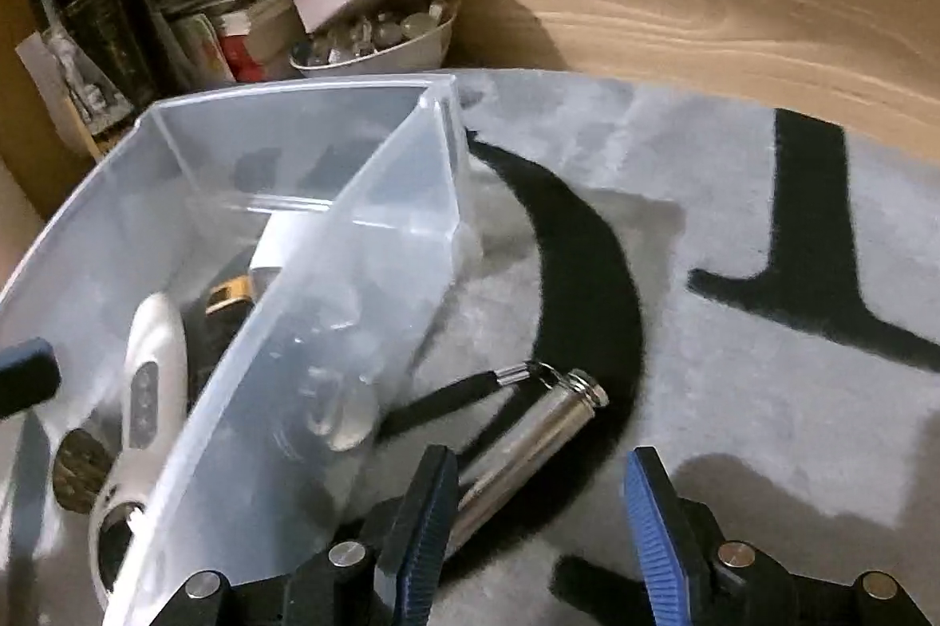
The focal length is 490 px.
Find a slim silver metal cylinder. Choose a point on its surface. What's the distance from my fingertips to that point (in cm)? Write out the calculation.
Where the fingertips would meet: at (541, 478), depth: about 12.9 cm
Slim silver metal cylinder: at (491, 481), depth: about 12.9 cm
Forward = object depth - fingertip depth = 12.9 - 12.9 = 0.0 cm
Right of the fingertips: about -1.3 cm
Down from the fingertips: about 0.1 cm
Total distance = sqrt(forward^2 + right^2 + down^2) = sqrt(0.0^2 + (-1.3)^2 + 0.1^2) = 1.3 cm
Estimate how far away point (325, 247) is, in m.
0.099
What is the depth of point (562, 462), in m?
0.141
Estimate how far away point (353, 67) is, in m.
0.230
